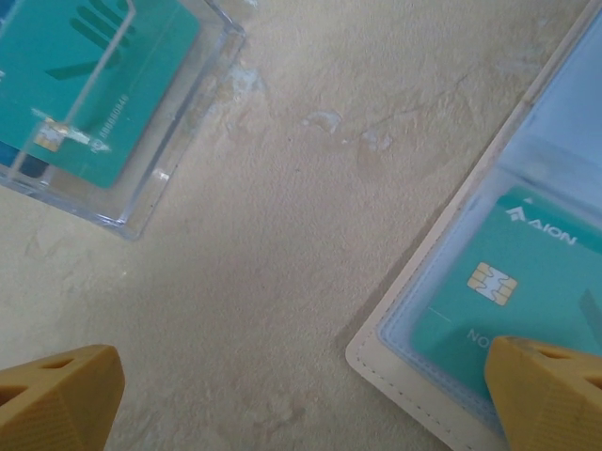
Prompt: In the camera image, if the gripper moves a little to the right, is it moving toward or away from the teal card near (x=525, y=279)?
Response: toward

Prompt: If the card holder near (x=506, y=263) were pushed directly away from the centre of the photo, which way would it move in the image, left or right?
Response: right

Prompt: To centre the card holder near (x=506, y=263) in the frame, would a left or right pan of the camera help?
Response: right

